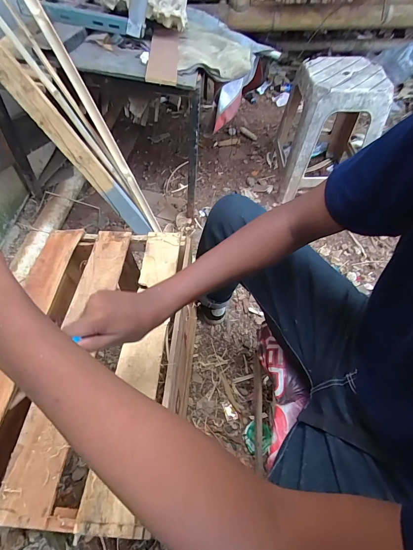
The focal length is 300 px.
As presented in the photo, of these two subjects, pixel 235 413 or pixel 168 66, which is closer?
pixel 235 413

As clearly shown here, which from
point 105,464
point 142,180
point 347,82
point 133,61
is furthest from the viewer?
point 142,180

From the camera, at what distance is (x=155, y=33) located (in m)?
0.998

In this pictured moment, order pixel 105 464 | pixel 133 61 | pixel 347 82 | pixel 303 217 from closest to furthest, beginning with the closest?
pixel 105 464, pixel 303 217, pixel 133 61, pixel 347 82

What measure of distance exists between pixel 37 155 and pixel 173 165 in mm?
599

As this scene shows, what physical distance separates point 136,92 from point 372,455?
3.503 ft

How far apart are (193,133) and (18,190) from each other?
0.728m

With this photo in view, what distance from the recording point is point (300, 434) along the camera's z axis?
483 mm

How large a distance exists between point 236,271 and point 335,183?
175 millimetres

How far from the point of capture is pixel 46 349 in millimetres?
194

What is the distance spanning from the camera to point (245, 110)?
6.038 feet

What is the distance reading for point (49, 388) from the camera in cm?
19.0

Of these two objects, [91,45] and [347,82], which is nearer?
[91,45]

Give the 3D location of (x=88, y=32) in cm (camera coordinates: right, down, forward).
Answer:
(-37.3, -76.5, 94.4)

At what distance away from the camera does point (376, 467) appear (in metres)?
0.402

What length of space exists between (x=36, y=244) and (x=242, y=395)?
0.901 metres

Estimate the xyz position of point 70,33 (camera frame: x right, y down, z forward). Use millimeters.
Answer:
(-425, -759, 938)

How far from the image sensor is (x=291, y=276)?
1.899ft

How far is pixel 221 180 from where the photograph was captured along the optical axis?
1487 millimetres

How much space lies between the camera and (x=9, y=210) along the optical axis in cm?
111.1

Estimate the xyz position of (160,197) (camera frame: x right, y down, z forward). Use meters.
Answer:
(-0.213, -0.359, 1.378)

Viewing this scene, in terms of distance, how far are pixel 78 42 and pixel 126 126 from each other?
747mm

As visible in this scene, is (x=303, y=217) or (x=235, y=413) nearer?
(x=303, y=217)
